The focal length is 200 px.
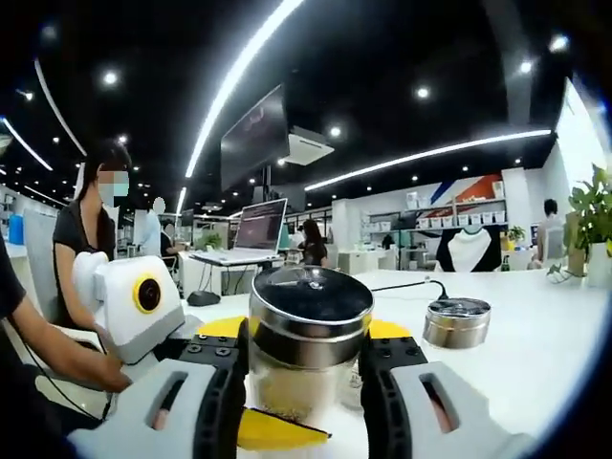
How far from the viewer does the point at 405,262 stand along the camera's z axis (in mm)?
4663

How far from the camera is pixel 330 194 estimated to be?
5.882 m

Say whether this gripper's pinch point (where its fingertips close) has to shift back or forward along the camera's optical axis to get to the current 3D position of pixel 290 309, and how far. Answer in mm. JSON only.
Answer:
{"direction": "back", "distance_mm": 59}

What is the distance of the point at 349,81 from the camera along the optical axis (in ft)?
6.884

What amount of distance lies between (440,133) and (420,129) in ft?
1.542

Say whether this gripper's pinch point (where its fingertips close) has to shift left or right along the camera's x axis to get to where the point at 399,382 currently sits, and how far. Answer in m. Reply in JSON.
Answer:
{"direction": "right", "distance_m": 0.019}

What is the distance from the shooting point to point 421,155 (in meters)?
3.197

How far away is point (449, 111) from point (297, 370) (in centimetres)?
373.2

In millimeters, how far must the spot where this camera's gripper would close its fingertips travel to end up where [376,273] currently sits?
1058

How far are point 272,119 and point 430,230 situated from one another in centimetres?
491.9

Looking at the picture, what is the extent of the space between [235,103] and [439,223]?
496.2 cm

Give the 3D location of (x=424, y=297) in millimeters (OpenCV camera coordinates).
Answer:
(362, 206, 505)

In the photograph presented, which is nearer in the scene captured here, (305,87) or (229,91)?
(229,91)

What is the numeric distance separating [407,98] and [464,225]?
3102mm

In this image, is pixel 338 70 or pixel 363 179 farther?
pixel 363 179

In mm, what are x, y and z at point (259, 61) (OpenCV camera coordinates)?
(-523, -1995, 1748)

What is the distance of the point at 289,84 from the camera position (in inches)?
86.76

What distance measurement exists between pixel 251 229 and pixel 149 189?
6.371 m

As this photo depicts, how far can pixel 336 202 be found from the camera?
19.124 feet

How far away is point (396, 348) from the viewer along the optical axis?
6.9 centimetres

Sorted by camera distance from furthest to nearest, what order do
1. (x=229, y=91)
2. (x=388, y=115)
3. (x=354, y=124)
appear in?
(x=354, y=124) → (x=388, y=115) → (x=229, y=91)

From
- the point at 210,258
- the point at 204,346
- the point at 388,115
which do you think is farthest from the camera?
the point at 388,115

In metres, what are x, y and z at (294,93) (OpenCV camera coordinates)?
(-0.134, -1.915, 2.381)

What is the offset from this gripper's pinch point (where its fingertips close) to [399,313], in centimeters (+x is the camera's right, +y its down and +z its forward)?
(21.8, 14.6, 28.9)

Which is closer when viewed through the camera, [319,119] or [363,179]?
[319,119]

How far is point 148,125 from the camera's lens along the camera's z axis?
245.3 cm

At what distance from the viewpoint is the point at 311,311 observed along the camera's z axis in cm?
7.0
